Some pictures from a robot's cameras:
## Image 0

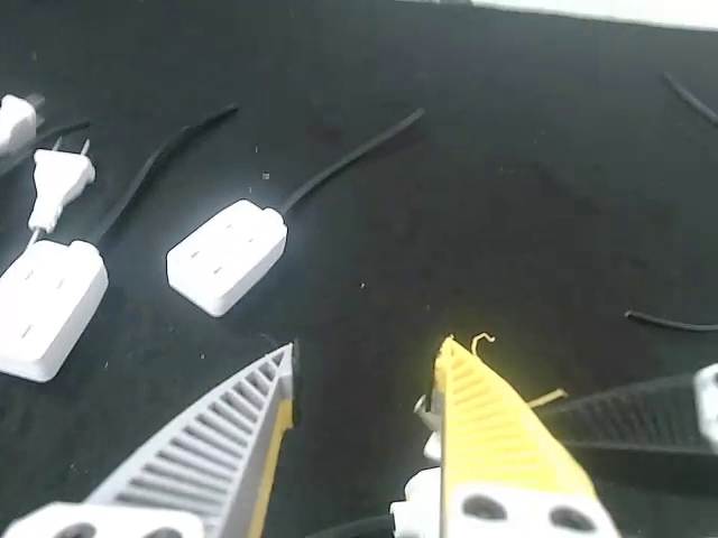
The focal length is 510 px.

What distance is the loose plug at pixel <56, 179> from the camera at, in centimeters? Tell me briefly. The camera is 22.8 centimetres from the loose plug at pixel <56, 179>.
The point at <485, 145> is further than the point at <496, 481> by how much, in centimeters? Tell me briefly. About 24.0 centimetres further away.
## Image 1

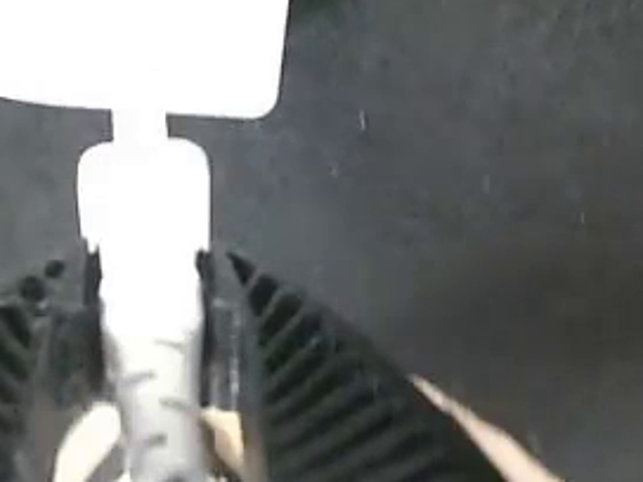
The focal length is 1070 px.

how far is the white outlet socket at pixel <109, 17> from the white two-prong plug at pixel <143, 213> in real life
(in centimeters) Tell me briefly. About 2.8 centimetres apart.
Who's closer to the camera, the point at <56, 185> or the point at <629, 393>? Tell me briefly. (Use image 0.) The point at <629, 393> is closest.
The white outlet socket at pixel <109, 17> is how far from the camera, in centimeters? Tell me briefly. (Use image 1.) Looks like 13.7 centimetres.
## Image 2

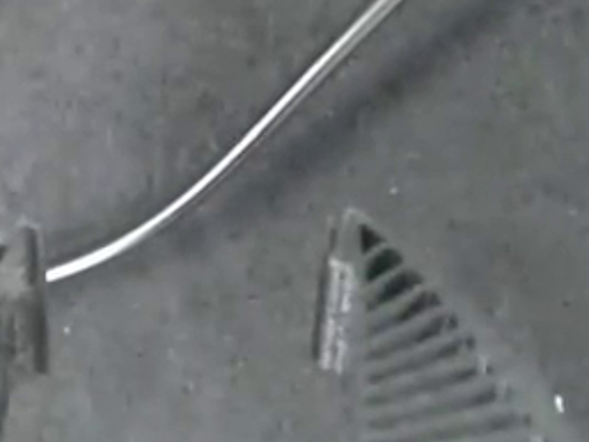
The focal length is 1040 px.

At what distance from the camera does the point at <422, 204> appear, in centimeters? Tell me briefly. I'd estimate 15.2 centimetres.
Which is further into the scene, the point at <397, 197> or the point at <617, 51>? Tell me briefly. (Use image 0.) I'd go with the point at <617, 51>.
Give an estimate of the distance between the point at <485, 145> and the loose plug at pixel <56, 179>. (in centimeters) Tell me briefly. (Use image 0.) They're about 23.9 centimetres apart.
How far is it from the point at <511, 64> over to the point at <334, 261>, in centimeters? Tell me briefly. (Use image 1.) Close to 5.1 centimetres.
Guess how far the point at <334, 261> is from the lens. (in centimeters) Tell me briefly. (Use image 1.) Maybe 20.1 centimetres.
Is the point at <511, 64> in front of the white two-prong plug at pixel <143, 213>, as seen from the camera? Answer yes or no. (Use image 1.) No
